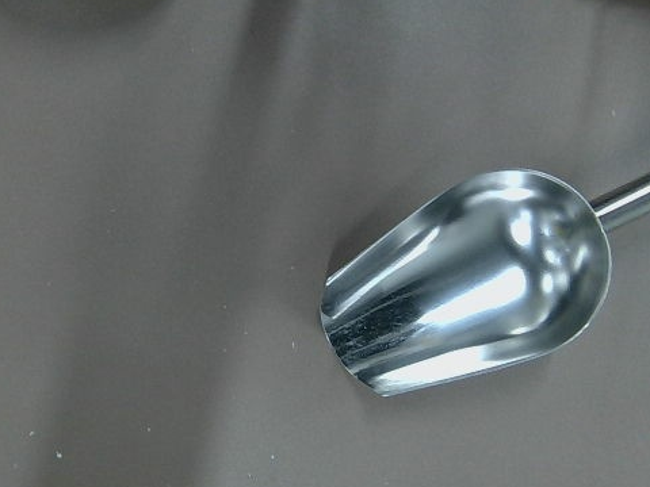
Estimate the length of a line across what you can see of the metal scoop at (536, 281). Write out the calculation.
Real size ≈ 9.6 cm
Endpoints: (506, 170), (555, 348)
Apparent size = √((555 - 506)² + (348 - 170)²) = 185 px
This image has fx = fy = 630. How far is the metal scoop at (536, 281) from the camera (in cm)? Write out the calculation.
Distance = focal length · real size / apparent size = 630 · 9.6 / 185 = 32.7 cm
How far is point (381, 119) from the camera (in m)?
0.357
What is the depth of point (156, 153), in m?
0.355
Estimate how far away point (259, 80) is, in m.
0.357
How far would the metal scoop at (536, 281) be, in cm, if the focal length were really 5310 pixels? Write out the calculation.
Distance = focal length · real size / apparent size = 5310 · 9.6 / 185 = 275.5 cm
